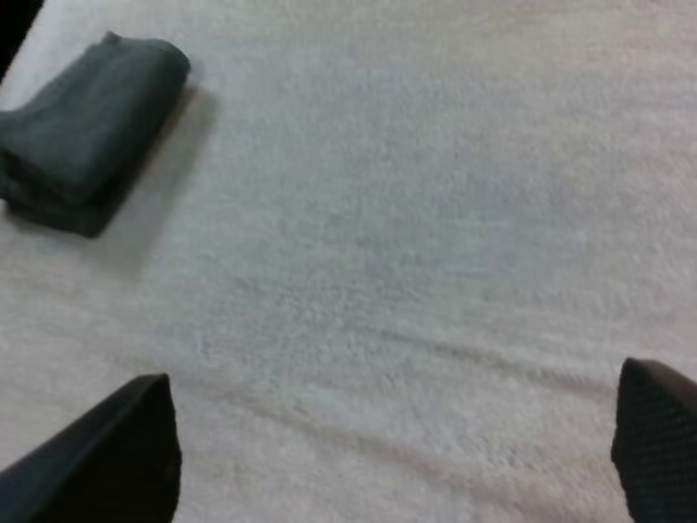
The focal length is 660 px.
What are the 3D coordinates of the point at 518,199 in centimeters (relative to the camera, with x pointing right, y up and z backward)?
(10.3, 4.5, -42.0)

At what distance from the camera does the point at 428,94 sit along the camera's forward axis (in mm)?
481

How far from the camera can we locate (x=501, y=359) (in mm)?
385

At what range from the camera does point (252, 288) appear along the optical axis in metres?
0.47

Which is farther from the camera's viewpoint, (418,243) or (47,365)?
(47,365)

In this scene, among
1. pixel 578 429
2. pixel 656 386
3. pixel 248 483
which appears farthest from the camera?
pixel 248 483

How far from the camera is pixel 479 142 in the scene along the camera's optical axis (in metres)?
0.45

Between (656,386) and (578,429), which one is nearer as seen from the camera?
(656,386)

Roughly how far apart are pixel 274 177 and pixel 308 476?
226 mm

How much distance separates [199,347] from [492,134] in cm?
25.1

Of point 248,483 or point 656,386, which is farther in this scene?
point 248,483

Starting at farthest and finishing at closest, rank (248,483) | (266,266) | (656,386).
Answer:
(266,266), (248,483), (656,386)

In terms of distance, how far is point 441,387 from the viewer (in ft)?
1.29

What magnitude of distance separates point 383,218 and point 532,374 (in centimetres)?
14.7

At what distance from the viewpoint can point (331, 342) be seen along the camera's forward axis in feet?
1.42

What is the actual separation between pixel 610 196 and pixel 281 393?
238 millimetres

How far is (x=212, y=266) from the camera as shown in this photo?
498mm

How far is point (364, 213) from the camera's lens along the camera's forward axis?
1.518ft

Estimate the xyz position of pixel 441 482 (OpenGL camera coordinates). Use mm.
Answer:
(47, -117, -371)

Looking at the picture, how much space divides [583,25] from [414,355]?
25.2 centimetres

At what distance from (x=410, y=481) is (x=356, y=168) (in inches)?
8.73

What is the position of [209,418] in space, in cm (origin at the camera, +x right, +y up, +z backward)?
(-9.8, -9.8, -44.5)

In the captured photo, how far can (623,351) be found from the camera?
0.36 metres
